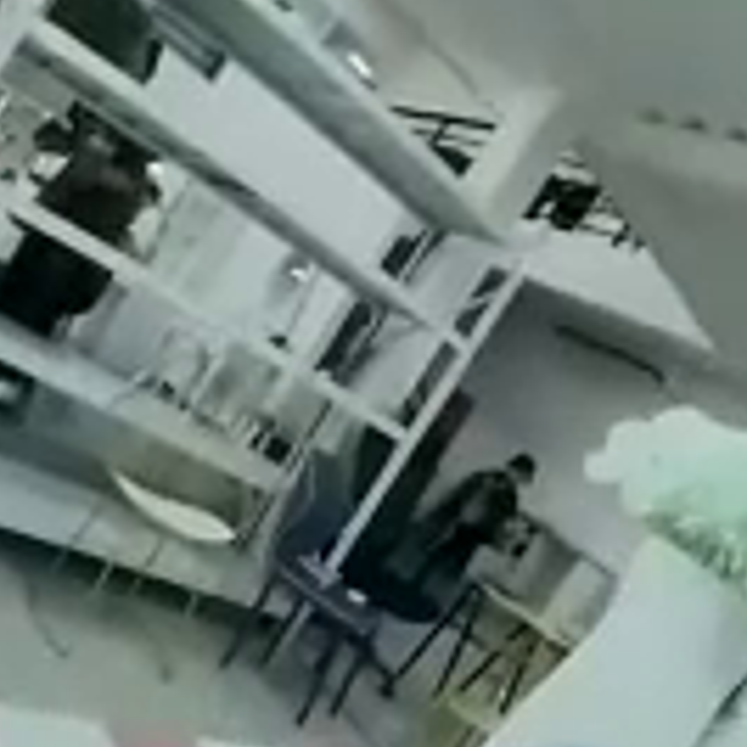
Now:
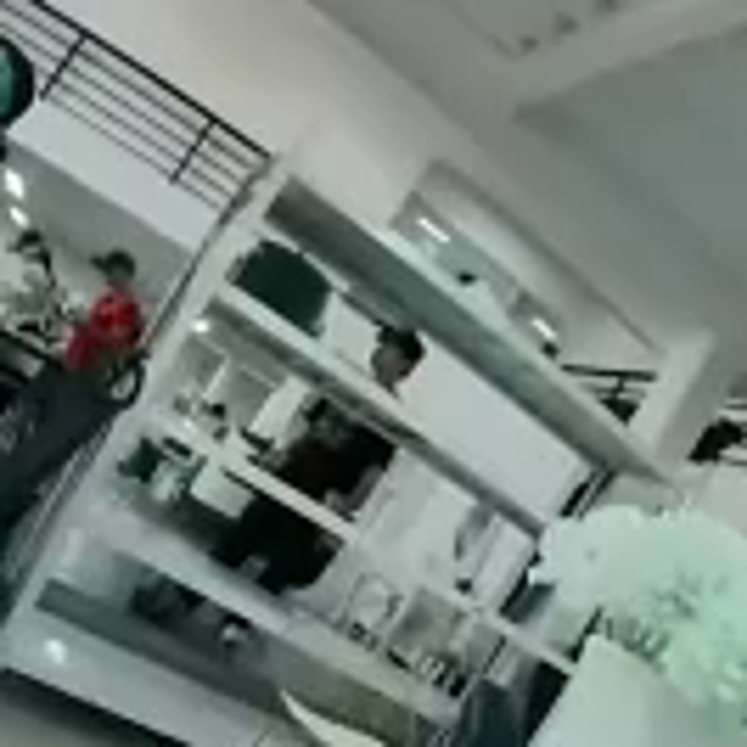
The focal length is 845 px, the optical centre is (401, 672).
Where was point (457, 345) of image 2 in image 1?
[284, 86]
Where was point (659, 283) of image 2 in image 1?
[505, 33]
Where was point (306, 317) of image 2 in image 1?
[124, 55]
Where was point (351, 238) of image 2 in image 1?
out of view
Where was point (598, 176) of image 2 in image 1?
out of view
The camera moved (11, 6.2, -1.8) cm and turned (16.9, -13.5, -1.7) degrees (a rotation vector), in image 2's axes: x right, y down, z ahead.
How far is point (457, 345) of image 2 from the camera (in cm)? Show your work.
In image 1: (284, 86)
Lens distortion: too large to triangulate
Depth by eye: about 300.9 cm
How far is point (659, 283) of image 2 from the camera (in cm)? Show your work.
In image 1: (505, 33)
Lens distortion: too large to triangulate
Depth by eye: about 335.0 cm
